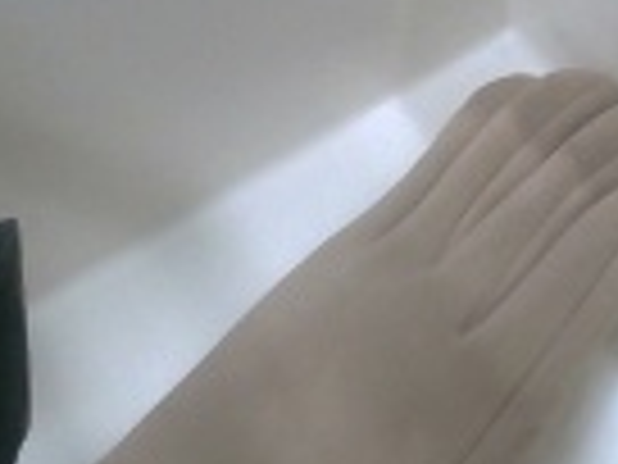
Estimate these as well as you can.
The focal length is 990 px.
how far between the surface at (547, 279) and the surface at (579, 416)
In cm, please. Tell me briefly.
It's about 4.5 cm.
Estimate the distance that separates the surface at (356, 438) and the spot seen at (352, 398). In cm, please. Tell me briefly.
I get 1.1 cm.
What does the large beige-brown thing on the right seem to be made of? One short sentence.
It looks like a hand with bare skin, though the blur makes it hard to be certain.
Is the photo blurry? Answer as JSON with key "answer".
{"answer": "yes"}
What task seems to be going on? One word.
Unclear
